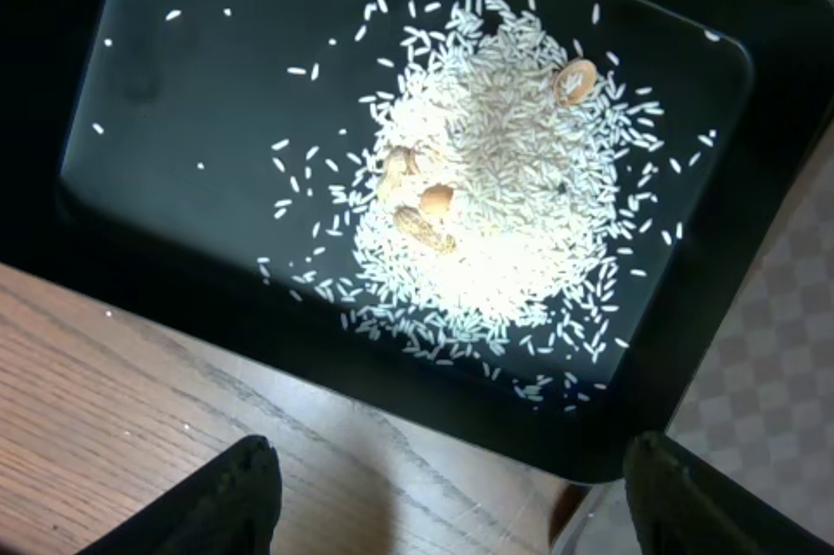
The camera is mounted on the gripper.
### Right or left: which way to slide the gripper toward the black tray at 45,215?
left

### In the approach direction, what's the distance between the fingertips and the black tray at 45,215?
approximately 14.2 centimeters

